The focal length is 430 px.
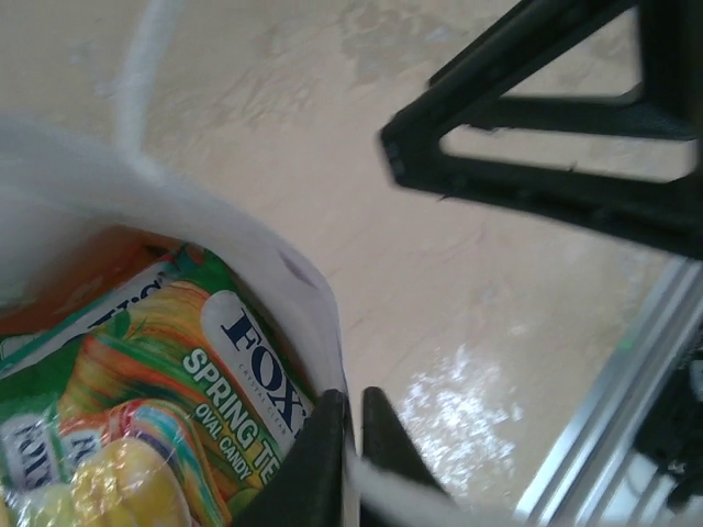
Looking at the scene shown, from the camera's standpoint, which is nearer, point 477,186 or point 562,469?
point 477,186

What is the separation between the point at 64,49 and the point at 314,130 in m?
0.211

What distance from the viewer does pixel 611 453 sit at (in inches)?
14.25

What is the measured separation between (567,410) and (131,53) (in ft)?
1.545

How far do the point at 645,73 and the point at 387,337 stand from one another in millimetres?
265

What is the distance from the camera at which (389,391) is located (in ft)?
1.122

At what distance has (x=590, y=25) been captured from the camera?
0.231 feet

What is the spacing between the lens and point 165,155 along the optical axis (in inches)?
13.49

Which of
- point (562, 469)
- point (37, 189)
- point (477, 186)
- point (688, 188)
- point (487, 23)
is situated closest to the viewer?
point (688, 188)

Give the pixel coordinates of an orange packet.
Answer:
(77,275)

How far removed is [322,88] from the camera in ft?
1.202

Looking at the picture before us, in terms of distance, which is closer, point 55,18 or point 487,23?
point 55,18

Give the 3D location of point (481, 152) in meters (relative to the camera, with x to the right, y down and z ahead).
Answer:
(0.119, -0.096, 0.378)

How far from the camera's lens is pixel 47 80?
33.8cm

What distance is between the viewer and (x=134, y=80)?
13.65 inches

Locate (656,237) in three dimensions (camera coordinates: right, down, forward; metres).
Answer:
(0.059, -0.004, 0.081)

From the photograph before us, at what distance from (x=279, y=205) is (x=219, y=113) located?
92 mm

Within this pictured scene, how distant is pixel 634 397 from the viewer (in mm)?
371
